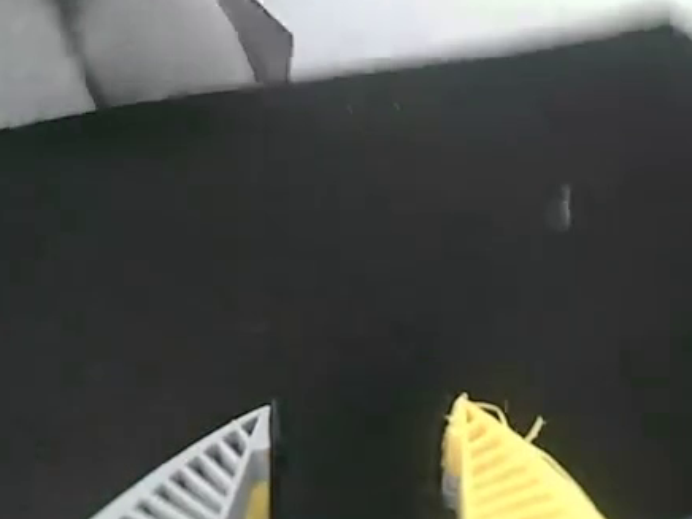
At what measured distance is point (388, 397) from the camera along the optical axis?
0.990 ft

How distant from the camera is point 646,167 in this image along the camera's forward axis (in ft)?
1.412

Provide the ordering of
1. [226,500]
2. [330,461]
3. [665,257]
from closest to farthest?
[226,500], [330,461], [665,257]

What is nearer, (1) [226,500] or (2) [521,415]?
(1) [226,500]

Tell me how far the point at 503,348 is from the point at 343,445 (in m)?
0.090

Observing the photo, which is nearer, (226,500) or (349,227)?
(226,500)

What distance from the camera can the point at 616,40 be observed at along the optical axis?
523mm

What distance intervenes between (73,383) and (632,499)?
0.225m

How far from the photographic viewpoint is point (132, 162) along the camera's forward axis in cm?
37.4

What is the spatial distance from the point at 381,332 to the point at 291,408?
0.057m

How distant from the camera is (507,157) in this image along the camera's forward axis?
16.46 inches

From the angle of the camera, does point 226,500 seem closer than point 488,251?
Yes

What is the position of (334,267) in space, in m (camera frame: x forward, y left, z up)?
(0.345, 0.006, -0.004)

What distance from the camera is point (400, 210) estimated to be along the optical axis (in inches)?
14.85

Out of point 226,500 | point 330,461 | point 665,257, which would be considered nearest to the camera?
point 226,500

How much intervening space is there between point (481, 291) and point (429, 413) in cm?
7.5

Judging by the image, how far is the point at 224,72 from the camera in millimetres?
508

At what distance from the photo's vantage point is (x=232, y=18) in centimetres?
48.6

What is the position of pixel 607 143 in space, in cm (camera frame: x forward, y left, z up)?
(44.1, -15.7, 7.0)

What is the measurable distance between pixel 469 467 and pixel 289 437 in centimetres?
17.9

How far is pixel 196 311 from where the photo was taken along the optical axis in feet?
1.039

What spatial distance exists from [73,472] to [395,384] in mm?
131

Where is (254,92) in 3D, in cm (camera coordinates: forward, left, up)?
(42.6, 5.4, 9.9)
